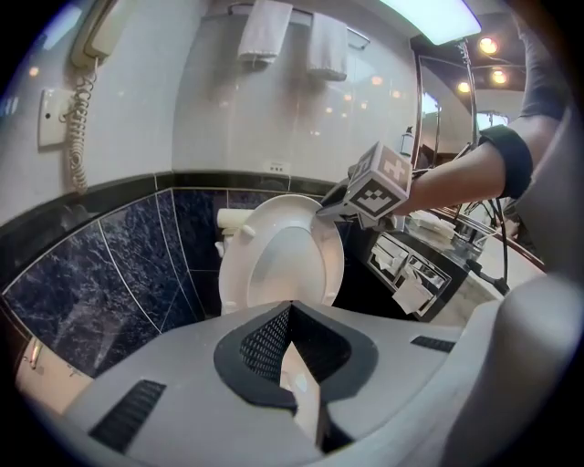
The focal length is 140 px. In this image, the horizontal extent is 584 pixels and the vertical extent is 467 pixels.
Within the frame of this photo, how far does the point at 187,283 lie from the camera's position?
57.2cm

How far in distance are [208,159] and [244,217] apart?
10.02 inches

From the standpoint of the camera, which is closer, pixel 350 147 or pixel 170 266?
pixel 170 266

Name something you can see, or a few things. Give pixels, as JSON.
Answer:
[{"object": "raised seat", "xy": [234, 273]}]

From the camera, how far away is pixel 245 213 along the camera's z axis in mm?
486

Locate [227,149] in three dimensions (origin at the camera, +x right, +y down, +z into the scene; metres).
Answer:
(-0.219, -0.294, 0.425)

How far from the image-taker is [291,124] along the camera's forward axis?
43.2 cm

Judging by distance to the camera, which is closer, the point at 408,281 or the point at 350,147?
the point at 408,281

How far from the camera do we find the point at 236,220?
46.8 cm

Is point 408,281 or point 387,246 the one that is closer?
point 408,281

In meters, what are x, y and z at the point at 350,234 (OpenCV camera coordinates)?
(0.326, 0.018, 0.690)

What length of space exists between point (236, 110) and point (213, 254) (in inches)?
23.60

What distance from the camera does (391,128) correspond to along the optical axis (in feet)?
1.624

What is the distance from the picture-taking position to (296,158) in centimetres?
49.2

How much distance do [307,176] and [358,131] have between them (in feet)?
1.019

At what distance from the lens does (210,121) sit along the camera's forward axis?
1.203 feet

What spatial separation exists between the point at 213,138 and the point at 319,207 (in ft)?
1.454

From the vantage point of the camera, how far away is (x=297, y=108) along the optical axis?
0.407 meters
